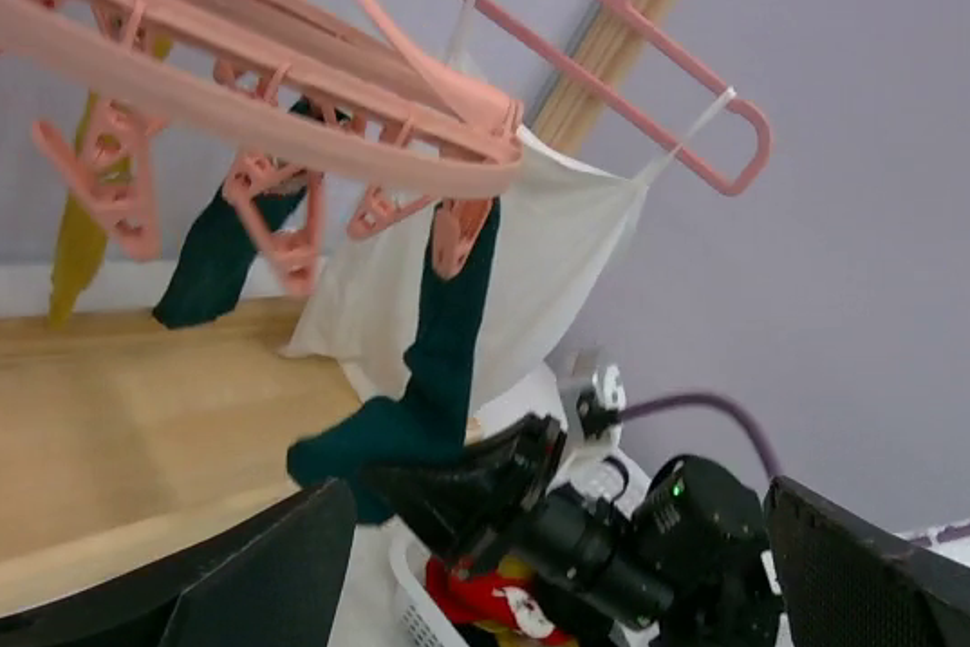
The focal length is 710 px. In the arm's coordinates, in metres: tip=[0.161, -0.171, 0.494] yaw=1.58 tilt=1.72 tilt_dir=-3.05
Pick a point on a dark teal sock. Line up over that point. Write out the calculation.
Dark teal sock: pixel (439, 356)
Where the gripper would land: below the image
Error right in the image ≈ 0.010 m
Error up in the image ≈ 0.240 m
Image right, in the arm's axes = (cos(yaw), sin(yaw)) = (cos(1.58), sin(1.58)) = (-0.009, 1.000)
Image up, in the arm's axes = (-sin(yaw), cos(yaw)) = (-1.000, -0.009)
Move = error right · image right + error up · image up = 0.010 · (-0.009, 1.000) + 0.240 · (-1.000, -0.009) = (-0.240, 0.008) m
New position = tip + move = (0.161, -0.171) + (-0.240, 0.008) = (-0.079, -0.163) m
Distance to move = √((-0.240)² + 0.008²) = 0.240 m
Lined up already (within 0.02 m)? 0.240 ≥ 0.02, so no
